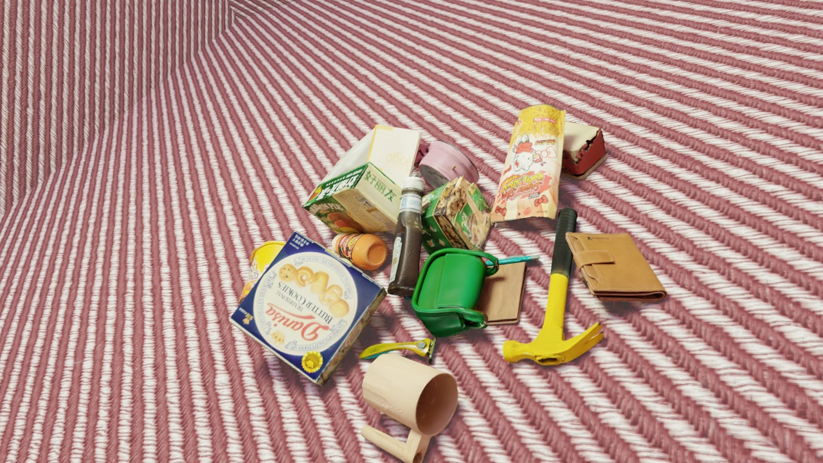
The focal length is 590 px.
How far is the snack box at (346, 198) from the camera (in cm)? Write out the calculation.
Edge pixels: (304, 203), (400, 203)
Actual size ≈ 17.8 cm
Size in pixels = 400 - 304 = 96 px
Distance = focal length × actual size / size in pixels = 590 × 17.8 / 96 = 109.4 cm
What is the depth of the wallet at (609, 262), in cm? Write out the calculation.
Edge pixels: (566, 234), (665, 295)
Actual size ≈ 16.6 cm
Size in pixels = √((665 - 566)² + (295 - 234)²) = 116 px
Distance = focal length × actual size / size in pixels = 590 × 16.6 / 116 = 84.4 cm
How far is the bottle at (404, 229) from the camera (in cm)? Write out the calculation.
Edge pixels: (416, 176), (401, 297)
Actual size ≈ 19.9 cm
Size in pixels = √((416 - 401)² + (297 - 176)²) = 122 px
Distance = focal length × actual size / size in pixels = 590 × 19.9 / 122 = 96.2 cm
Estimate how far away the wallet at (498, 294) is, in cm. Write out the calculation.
Edge pixels: (504, 264), (496, 325)
Actual size ≈ 9.4 cm
Size in pixels = √((504 - 496)² + (325 - 264)²) = 62 px
Distance = focal length × actual size / size in pixels = 590 × 9.4 / 62 = 89.5 cm
